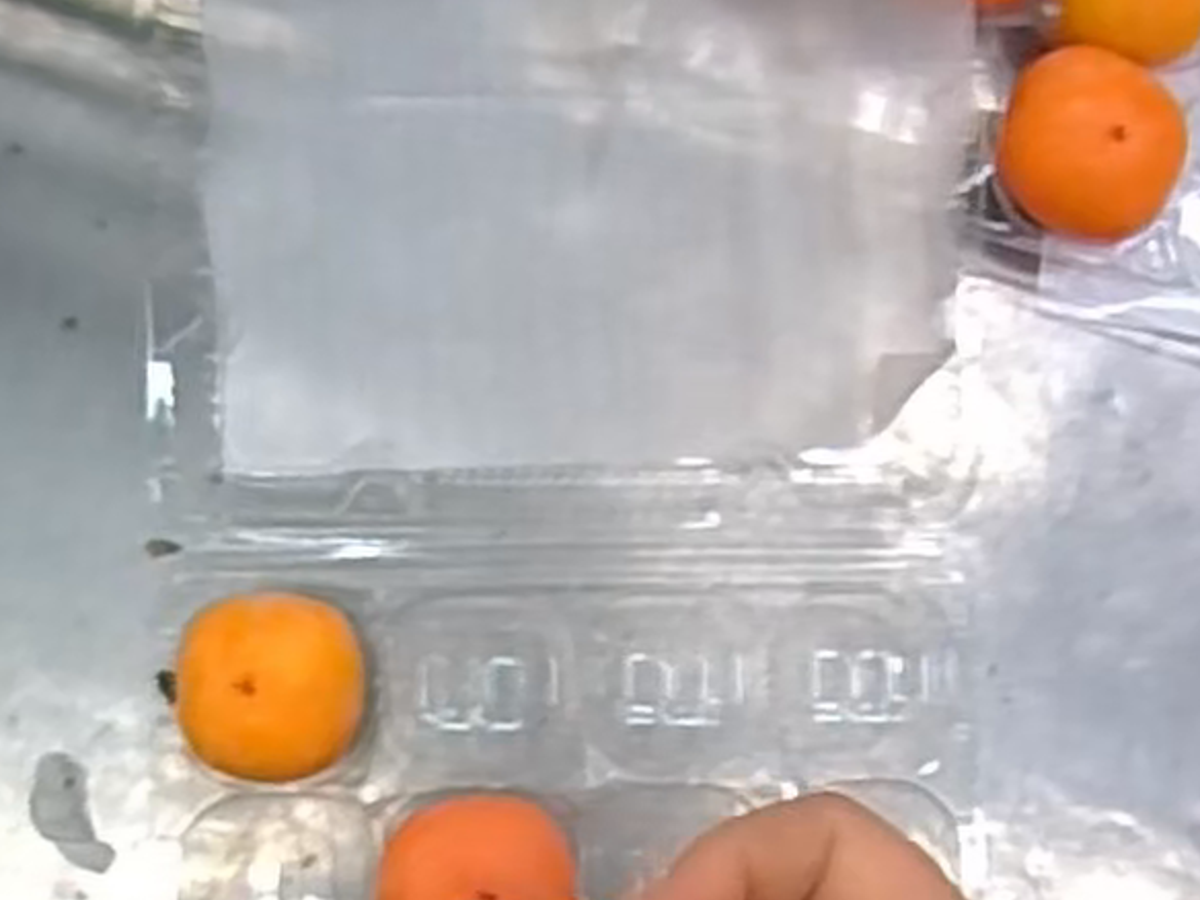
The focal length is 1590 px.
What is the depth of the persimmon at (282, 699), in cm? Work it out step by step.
Edges: (171, 689), (369, 689)
Physical span ≈ 5.4 cm
Span in the image = 369 − 171 = 198 px
Depth = focal length × physical span / span in the image = 1590 × 5.4 / 198 = 43.4 cm
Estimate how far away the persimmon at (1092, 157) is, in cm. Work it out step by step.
Edges: (1092, 47), (1092, 244)
Physical span ≈ 5.8 cm
Span in the image = 244 − 47 = 197 px
Depth = focal length × physical span / span in the image = 1590 × 5.8 / 197 = 46.8 cm
